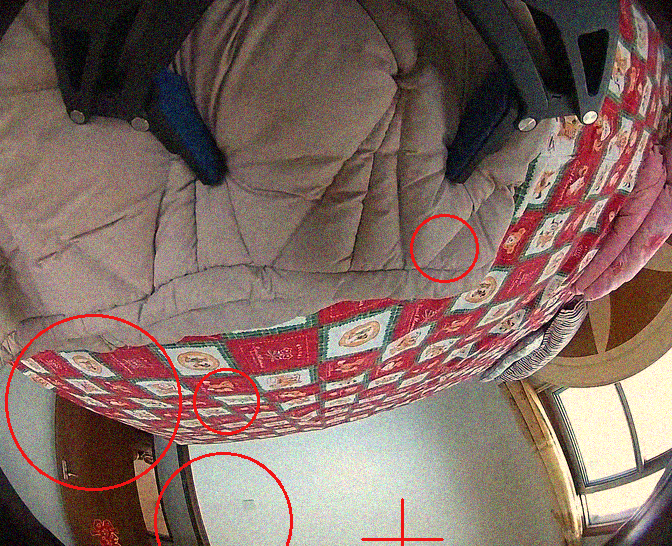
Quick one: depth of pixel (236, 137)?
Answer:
It's about 79 millimeters away.
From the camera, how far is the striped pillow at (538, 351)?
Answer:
It's roughly 906 millimeters from the lens.
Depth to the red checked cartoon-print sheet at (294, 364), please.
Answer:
321 millimeters, roughly.
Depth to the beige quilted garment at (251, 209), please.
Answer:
I'd estimate 99 millimeters.
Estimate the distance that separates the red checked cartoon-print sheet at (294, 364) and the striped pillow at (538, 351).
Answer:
I get 1166 millimeters.
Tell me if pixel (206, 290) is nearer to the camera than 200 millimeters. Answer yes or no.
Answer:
Yes
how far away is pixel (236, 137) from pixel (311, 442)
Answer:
Roughly 2107 millimeters in a straight line.
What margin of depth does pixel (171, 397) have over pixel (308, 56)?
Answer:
by 298 millimeters
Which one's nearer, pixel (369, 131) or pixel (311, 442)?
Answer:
Pixel (369, 131) sits closer.
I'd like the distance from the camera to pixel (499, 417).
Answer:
Somewhere near 1680 millimeters.
